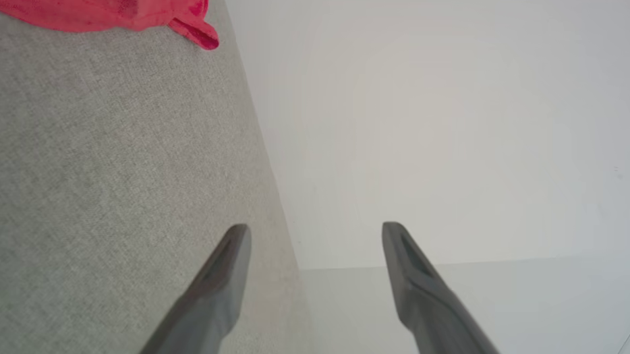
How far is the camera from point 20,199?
120 mm

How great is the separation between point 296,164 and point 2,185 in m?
0.316

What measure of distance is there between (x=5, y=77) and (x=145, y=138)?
71 mm

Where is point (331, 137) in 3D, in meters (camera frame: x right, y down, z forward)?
(0.020, -0.047, 0.397)

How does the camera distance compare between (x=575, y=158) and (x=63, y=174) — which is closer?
(x=63, y=174)

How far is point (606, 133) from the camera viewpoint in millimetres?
348

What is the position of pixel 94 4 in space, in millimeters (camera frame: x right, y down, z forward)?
(-93, -73, 137)

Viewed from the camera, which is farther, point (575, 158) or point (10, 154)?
point (575, 158)

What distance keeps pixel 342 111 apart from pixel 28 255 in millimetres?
309

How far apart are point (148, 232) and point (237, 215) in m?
0.107

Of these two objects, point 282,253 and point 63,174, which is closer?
point 63,174

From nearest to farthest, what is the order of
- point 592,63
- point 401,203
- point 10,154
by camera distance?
1. point 10,154
2. point 592,63
3. point 401,203

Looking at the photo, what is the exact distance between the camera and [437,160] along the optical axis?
0.389 metres

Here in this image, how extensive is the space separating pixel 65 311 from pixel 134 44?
0.137 meters

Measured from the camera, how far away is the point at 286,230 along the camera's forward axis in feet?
1.393

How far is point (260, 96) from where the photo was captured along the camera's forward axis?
14.68 inches

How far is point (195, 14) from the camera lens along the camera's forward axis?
217 millimetres

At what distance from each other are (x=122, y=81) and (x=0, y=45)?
2.26 inches

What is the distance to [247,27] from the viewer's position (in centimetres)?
34.3

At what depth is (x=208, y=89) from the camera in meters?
0.257

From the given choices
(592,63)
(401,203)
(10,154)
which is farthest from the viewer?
(401,203)

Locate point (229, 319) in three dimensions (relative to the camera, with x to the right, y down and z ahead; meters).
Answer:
(-0.021, 0.035, 0.082)

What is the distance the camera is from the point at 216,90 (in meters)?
0.271
